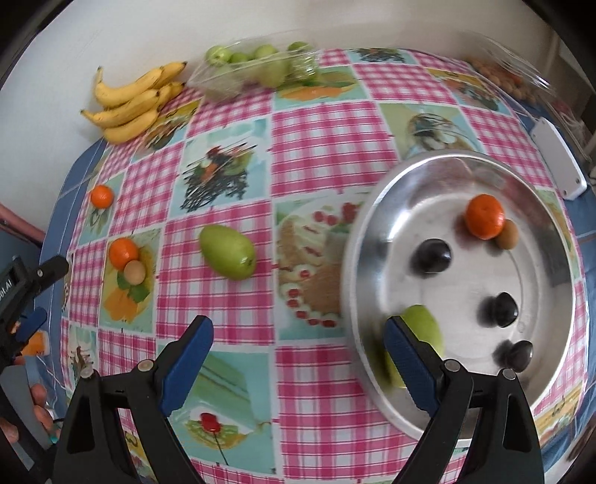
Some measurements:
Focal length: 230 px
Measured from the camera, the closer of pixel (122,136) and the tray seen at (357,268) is the tray seen at (357,268).
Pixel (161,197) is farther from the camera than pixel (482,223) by 10.2 cm.
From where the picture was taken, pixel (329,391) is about 14.4 cm away.
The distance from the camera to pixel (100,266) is 23.0 cm.
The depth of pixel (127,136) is 29.7 cm.
